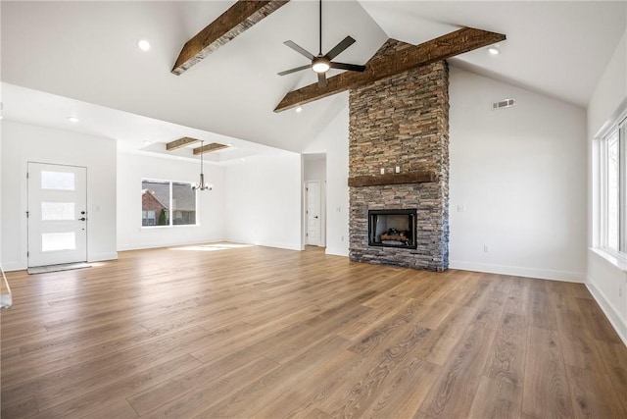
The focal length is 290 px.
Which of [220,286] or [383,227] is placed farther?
[383,227]

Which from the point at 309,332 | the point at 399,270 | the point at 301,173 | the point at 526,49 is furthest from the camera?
the point at 301,173

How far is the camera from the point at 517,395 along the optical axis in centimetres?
191

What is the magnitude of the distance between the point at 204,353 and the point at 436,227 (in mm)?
4583

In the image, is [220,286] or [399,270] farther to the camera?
[399,270]

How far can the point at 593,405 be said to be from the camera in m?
1.83

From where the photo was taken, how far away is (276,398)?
6.16 ft

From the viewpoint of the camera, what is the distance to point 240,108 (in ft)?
20.1

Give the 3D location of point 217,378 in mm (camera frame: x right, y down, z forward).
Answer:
(-679, 1198, 2098)

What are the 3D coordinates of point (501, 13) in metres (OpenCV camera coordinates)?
(2.10, -2.19, 3.30)

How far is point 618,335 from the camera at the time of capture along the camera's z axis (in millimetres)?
2826

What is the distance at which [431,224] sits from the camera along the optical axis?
563 centimetres

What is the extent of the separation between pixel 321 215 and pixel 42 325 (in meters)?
7.38

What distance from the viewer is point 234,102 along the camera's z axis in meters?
5.91

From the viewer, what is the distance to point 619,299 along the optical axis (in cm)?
302

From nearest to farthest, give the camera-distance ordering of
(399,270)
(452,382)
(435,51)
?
1. (452,382)
2. (435,51)
3. (399,270)

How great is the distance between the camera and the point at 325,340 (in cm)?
271

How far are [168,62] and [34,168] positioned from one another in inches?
162

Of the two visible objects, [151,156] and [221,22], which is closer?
[221,22]

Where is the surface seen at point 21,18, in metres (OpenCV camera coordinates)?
(-3.30, -2.16, 3.33)

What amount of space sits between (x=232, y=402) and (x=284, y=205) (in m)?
7.54

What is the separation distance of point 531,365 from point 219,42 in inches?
192

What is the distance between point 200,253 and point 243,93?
178 inches
